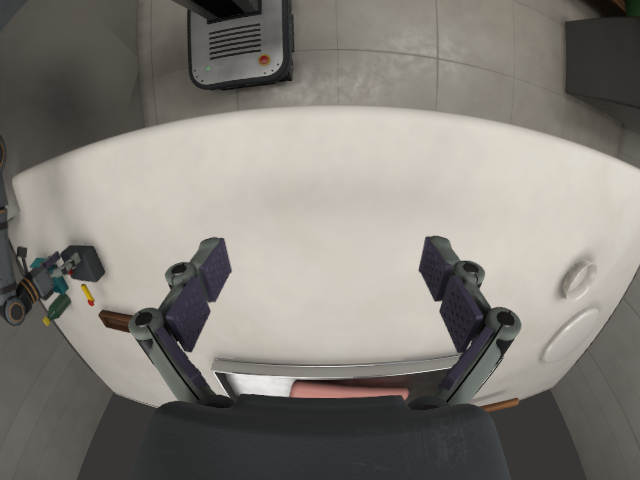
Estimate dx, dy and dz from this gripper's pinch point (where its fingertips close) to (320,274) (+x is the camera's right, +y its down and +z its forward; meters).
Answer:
(-0.001, 0.062, 0.386)

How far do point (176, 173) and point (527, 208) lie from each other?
704 millimetres

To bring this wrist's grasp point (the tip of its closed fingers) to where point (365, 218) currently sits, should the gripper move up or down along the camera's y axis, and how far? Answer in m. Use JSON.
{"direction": "up", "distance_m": 0.045}

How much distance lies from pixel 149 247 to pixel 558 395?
331.6 centimetres

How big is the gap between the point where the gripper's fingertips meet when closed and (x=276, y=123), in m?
0.32

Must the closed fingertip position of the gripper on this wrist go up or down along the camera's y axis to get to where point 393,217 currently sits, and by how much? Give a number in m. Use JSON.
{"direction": "up", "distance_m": 0.048}

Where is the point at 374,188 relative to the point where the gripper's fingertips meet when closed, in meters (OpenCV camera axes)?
(0.089, -0.094, 0.294)

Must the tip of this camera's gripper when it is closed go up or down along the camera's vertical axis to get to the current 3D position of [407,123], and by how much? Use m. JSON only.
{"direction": "up", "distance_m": 0.192}

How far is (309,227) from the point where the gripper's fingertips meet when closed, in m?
0.34

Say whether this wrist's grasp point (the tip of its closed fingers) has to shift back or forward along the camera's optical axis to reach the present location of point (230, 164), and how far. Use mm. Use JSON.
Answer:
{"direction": "forward", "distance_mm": 276}

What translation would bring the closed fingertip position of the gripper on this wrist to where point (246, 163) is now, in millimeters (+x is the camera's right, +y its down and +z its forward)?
(-125, -135, 276)

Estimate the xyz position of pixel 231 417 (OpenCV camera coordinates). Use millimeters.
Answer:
(-18, 36, 43)

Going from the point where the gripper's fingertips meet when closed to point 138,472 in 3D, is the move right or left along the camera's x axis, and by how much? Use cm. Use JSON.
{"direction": "left", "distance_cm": 3.7}

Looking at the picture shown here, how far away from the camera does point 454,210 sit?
448mm

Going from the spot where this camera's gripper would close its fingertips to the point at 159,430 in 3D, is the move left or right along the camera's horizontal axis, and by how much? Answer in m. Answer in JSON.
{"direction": "left", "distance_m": 0.035}

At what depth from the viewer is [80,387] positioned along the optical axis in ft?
4.59

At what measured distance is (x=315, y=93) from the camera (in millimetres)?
1090

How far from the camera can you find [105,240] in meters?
0.50

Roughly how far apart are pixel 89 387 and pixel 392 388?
2.66 meters

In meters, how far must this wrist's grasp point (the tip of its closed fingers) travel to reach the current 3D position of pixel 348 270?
0.39
